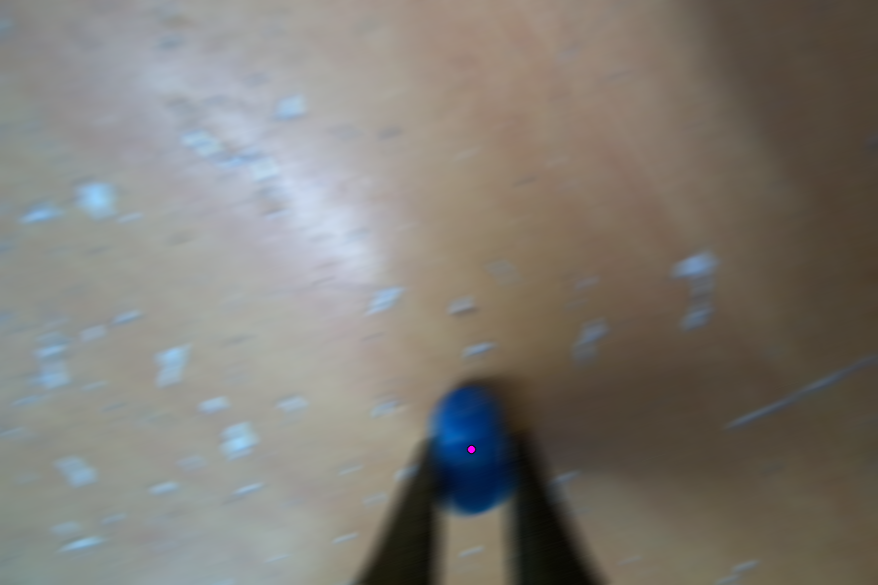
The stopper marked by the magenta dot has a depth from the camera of 7.9 cm.
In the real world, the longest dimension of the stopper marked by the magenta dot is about 2.7 cm.
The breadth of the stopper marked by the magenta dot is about 1.5 cm.
